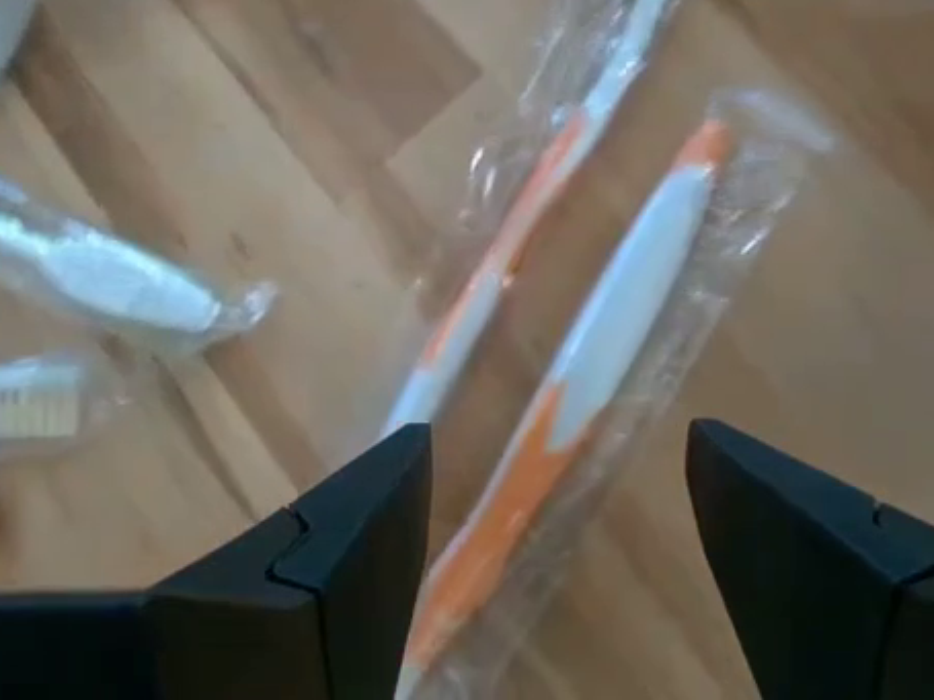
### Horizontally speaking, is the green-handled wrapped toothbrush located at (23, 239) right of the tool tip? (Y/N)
N

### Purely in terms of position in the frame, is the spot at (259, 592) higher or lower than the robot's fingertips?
lower

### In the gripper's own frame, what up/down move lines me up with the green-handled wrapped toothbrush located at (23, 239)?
up: 0.027 meters

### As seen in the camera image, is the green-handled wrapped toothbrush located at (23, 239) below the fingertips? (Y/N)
N

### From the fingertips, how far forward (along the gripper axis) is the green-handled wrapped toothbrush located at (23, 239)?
0.032 meters

